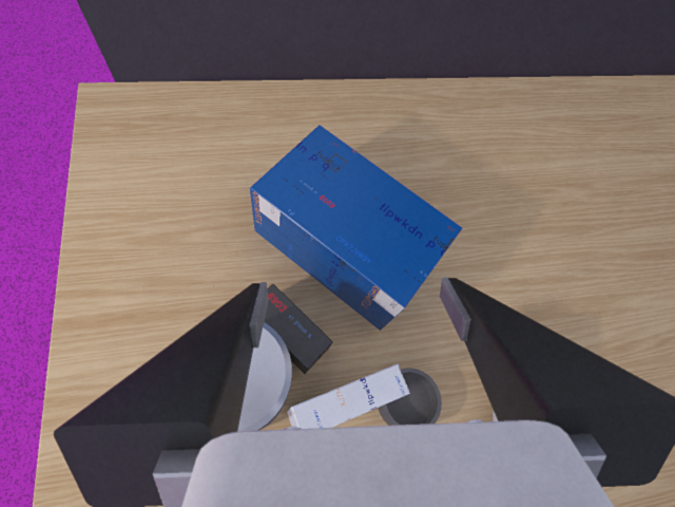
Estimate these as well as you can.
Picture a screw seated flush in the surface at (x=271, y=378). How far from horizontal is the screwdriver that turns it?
90°

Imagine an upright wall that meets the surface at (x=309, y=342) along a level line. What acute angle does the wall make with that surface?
90°

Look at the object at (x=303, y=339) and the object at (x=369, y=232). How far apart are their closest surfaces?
38mm

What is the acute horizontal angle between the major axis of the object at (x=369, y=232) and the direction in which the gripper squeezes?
40°

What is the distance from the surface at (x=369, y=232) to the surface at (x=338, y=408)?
144mm

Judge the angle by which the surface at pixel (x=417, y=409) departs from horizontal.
0°

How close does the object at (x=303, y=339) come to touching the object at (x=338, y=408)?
24mm

